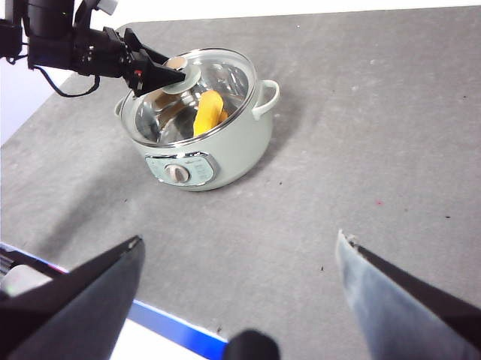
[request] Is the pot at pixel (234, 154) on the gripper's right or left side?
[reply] Left.
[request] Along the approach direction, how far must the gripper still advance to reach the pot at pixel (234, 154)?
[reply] Approx. 15.9 in.
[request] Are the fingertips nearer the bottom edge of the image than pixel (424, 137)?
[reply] Yes.
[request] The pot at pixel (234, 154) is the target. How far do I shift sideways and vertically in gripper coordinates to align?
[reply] 0.8 in to the left, 3.3 in down.
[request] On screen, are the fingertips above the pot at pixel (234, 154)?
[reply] No.
